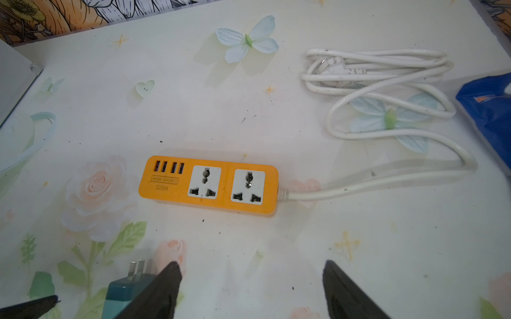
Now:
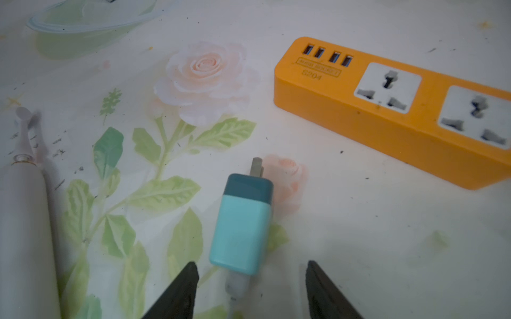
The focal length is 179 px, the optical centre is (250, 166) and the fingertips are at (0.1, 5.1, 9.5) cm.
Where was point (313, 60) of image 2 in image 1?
[161, 175]
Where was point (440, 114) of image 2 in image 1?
[232, 192]
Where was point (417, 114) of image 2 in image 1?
[220, 197]
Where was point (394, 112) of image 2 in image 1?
[209, 200]
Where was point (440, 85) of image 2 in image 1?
[230, 171]
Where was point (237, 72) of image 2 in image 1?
[123, 183]
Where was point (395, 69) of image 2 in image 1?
[208, 167]
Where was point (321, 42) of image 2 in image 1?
[164, 157]
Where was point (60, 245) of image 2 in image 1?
out of view
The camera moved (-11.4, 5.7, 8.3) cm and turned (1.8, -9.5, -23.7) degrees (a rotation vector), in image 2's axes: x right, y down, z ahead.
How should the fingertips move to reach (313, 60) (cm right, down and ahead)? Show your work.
Match in image 1: (161, 175)
Lens distortion: small
Corrected for the turn = (161, 175) rotated by (-1.8, 9.5, 23.7) degrees = (197, 151)
Shift in x = 197 - 313 = -116 px
Pixels from centre = 197 - 250 = -53 px
Depth = (focal length · move right - pixels from centre · move ahead) / shift = (179 · (-11.4) - (-53) · 8.3) / (-116) = (-2040.6 - (-439.9)) / (-116) = -1600.7 / (-116) = 13.8 cm
Right of the camera ≈ 4.9 cm
Down from the camera ≈ -7.6 cm
From the fingertips = (right, down, depth) - fingertips = (4.9, -7.6, 13.8) - (0.1, 5.1, 9.5) = (4.8, -12.7, 4.3) cm
Would the fingertips close on that exact spot? no
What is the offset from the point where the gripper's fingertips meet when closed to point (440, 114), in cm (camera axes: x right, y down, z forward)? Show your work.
Match in image 1: (232, 192)
Lens distortion: small
Corrected for the turn = (232, 192) rotated by (-1.8, 9.5, 23.7) degrees = (251, 194)
Shift in x = 251 - 440 = -189 px
Pixels from centre = 251 - 250 = 1 px
Depth = (focal length · move right - pixels from centre · move ahead) / shift = (179 · (-11.4) - 1 · 8.3) / (-189) = (-2040.6 - 8.3) / (-189) = -2048.9 / (-189) = 10.8 cm
Right of the camera ≈ 11.5 cm
Down from the camera ≈ -2.9 cm
From the fingertips = (right, down, depth) - fingertips = (11.5, -2.9, 10.8) - (0.1, 5.1, 9.5) = (11.4, -8.0, 1.3) cm
Would the fingertips close on that exact spot? no
